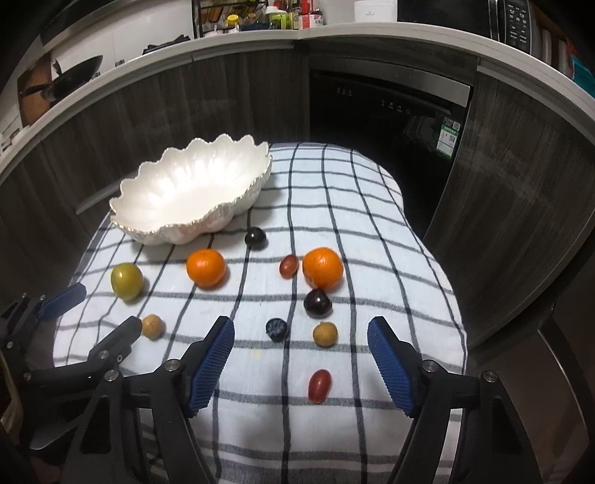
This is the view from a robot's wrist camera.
The distance from the cloth at 372,231 to the blueberry at 276,329 is 18.2 cm.
The distance between the camera and point 347,245 comes out to 28.5 cm.
Checking the grape tomato at 319,385 against the apple at 127,280, the farther from the camera turns out to be the apple.
Of the bowl at 189,194 and the blueberry at 276,329, the one sitting further away is the bowl.
In this photo, of the cloth at 372,231 and point 426,112, the one closer to the camera is the cloth at 372,231.
Of point 409,359 and point 470,148, the more distant from the viewpoint is point 470,148.
The picture puts point 302,102 at a depth of 74.5 cm.
